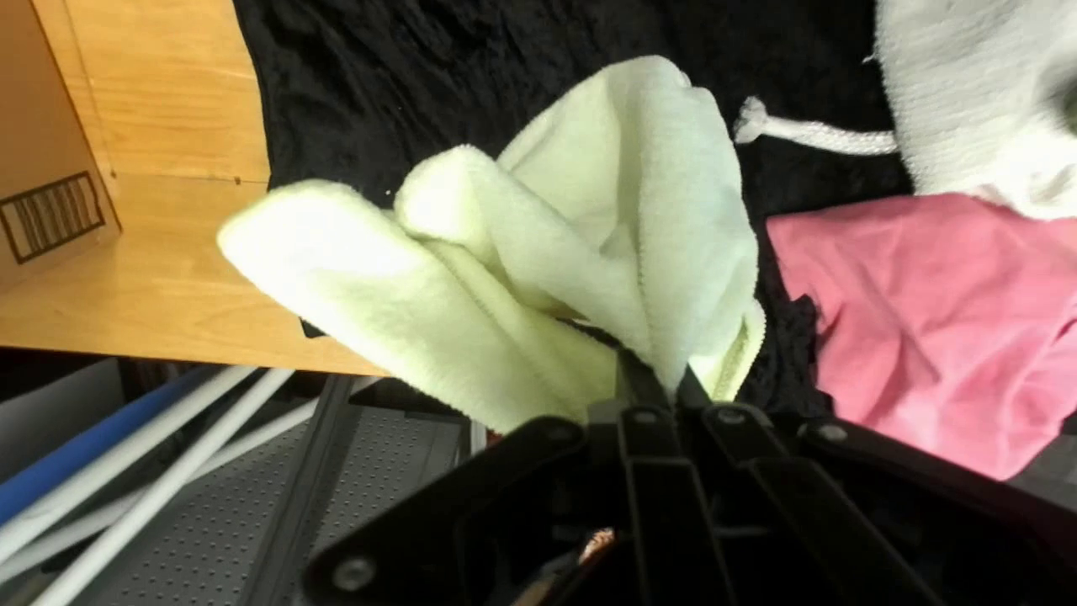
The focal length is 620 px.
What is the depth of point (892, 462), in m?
0.110
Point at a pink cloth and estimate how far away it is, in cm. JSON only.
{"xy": [936, 276], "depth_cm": 35.5}
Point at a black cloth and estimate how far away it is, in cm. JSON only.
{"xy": [398, 78], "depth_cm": 37.1}
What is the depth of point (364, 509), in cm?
117.7
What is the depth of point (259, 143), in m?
0.403
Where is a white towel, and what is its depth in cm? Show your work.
Position in the image: (454, 270)
Edge pixels: (354, 349), (742, 206)
Span in pixels = √((742 - 354)² + (349 - 206)²) = 414 px
True span ≈ 10.8 cm
Depth = focal length · true span / span in pixels = 620 · 10.8 / 414 = 16.2 cm
